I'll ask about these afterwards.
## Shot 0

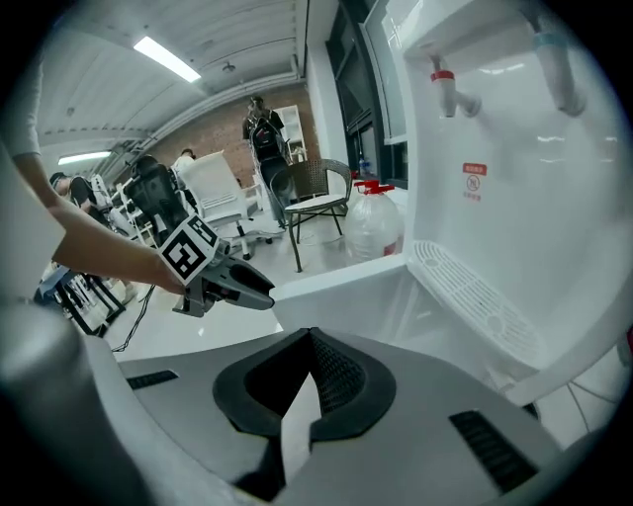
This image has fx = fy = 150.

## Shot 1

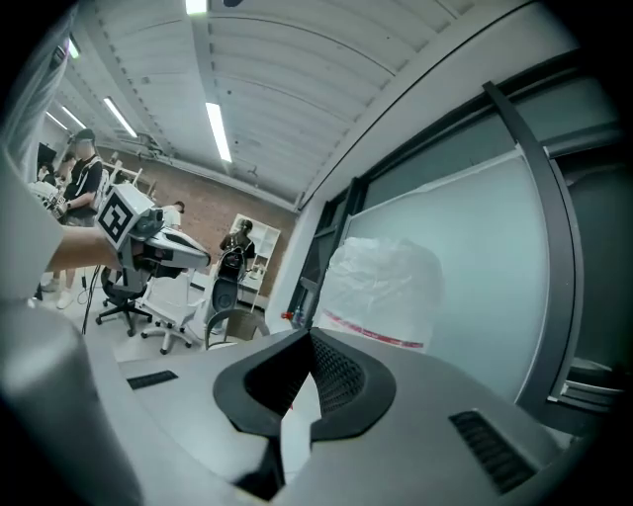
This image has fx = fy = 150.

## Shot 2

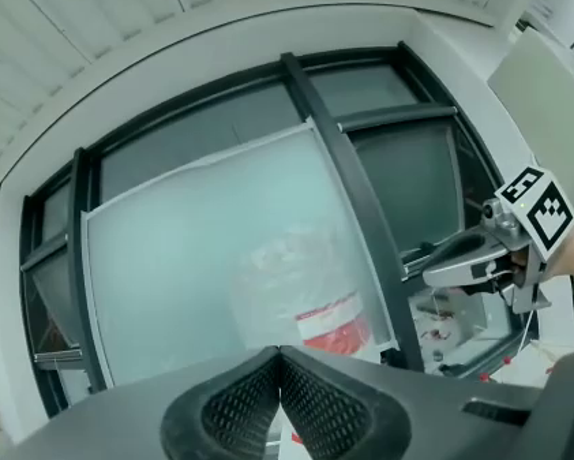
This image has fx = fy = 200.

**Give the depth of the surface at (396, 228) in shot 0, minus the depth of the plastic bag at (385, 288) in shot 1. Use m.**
0.40

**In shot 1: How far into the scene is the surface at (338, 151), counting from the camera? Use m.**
1.66

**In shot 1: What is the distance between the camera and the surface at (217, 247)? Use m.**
2.99

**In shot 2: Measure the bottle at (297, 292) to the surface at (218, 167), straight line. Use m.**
0.99

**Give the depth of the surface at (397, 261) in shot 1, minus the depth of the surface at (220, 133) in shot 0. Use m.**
-2.03

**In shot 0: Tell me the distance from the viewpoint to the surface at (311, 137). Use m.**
2.53

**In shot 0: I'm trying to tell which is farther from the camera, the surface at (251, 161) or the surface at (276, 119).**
surface at (251, 161)

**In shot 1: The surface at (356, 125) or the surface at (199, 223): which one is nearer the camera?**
surface at (356, 125)

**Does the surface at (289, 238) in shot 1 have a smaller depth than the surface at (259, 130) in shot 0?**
No

